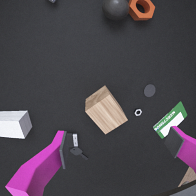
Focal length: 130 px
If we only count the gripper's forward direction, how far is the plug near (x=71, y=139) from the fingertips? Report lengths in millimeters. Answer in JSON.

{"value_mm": 108}

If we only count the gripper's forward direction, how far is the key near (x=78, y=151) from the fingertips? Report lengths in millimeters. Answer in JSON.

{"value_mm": 114}

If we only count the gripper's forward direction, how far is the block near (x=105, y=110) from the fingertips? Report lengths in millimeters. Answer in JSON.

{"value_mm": 70}

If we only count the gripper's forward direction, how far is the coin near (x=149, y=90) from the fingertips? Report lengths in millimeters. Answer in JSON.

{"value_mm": 114}

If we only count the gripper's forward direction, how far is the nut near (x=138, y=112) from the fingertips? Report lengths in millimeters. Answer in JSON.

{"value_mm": 114}

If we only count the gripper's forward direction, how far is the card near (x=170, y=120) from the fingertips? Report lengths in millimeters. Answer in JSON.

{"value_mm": 115}

